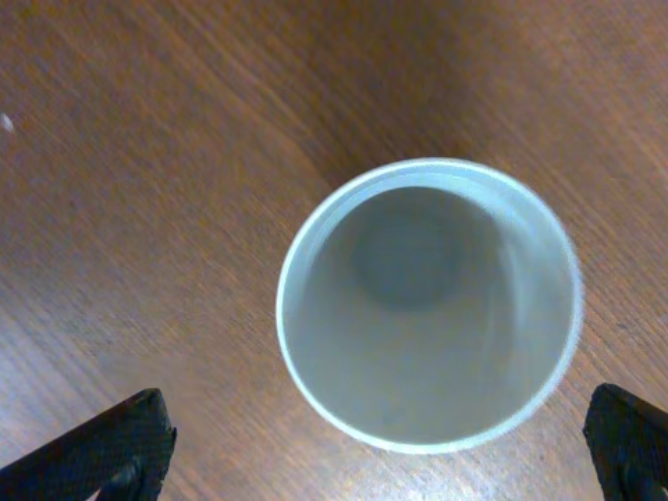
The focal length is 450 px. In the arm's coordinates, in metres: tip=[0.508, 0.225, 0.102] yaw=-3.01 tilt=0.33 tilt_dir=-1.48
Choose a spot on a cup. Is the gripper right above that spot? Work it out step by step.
Cup: pixel (430, 287)
Where the gripper would land: (379, 298)
Error right in the picture ≈ 0.023 m
Error up in the picture ≈ 0.005 m
Picture right, in the arm's axes = (cos(yaw), sin(yaw)) = (cos(-3.01), sin(-3.01)) = (-0.991, -0.131)
Picture up, in the arm's axes = (-sin(yaw), cos(yaw)) = (0.131, -0.991)
Move = error right * picture right + error up * picture up = 0.023 * (-0.991, -0.131) + 0.005 * (0.131, -0.991) = (-0.022, -0.008) m
Goal = tip + move = (0.508, 0.225) + (-0.022, -0.008) = (0.486, 0.217) m
Length of the move = sqrt((-0.022)^2 + (-0.008)^2) = 0.023 m
Lined up (within 0.02 m)? 0.023 >= 0.02, so no
